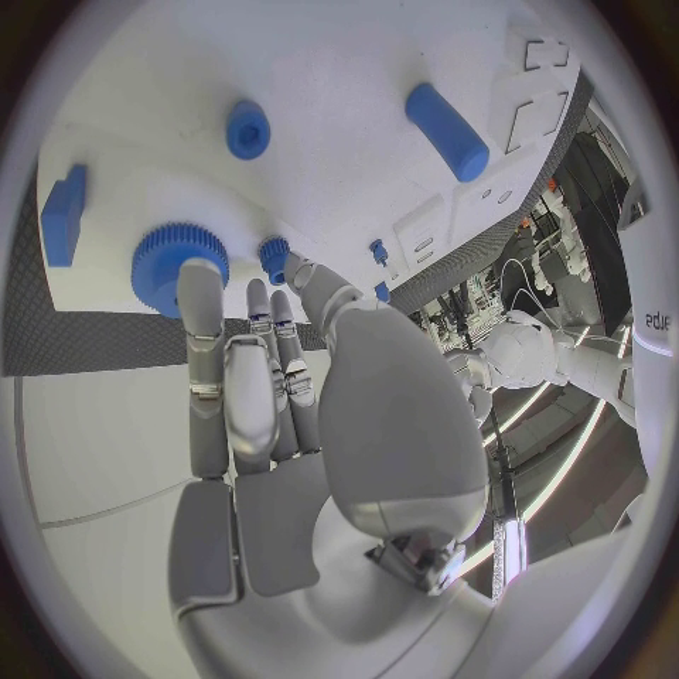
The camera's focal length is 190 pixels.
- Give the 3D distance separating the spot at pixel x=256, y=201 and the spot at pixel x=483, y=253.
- About 52 centimetres apart.
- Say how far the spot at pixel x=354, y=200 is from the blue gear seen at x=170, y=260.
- roughly 11 centimetres
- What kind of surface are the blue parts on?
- A smooth white board
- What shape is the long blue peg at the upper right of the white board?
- It is a cylinder with a rounded end.
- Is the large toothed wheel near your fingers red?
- No, the large toothed wheel near my fingers is blue.
